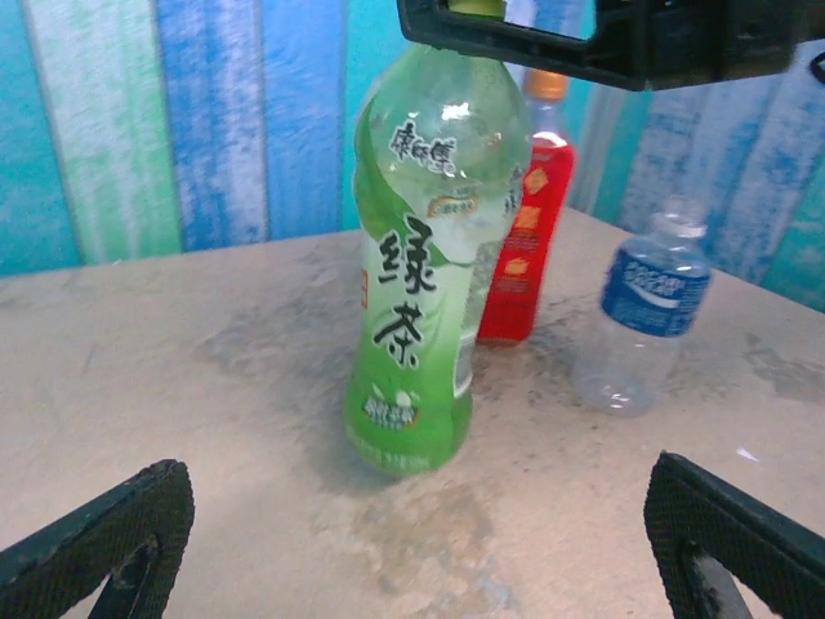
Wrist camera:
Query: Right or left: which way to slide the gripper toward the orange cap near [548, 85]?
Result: Right, judging by the image.
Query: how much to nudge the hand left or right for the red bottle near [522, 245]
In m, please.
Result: My estimate is 0.083 m right.
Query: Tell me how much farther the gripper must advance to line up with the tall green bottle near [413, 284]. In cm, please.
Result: The tall green bottle near [413, 284] is 11.7 cm ahead.
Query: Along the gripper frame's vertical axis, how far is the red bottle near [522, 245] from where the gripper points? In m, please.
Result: The up/down move of the end effector in its own frame that lines it up with the red bottle near [522, 245] is 0.062 m down.
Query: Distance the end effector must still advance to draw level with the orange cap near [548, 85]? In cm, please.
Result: The orange cap near [548, 85]: 31.5 cm.
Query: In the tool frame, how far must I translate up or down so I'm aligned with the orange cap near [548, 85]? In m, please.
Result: In the tool frame, the vertical correction needed to align with the orange cap near [548, 85] is 0.054 m up.
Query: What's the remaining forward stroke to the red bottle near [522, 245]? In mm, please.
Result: Roughly 307 mm.
